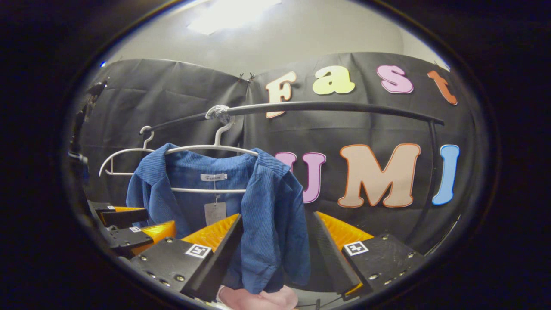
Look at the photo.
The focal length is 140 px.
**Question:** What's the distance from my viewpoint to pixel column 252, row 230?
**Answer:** 25.7 cm

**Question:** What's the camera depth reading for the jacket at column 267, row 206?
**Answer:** 26.5 cm

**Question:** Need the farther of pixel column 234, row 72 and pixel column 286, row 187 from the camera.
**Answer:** pixel column 234, row 72

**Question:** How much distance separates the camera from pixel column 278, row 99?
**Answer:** 82.4 cm

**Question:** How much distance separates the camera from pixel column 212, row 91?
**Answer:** 82.9 cm

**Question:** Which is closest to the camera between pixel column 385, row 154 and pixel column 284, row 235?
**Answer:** pixel column 284, row 235

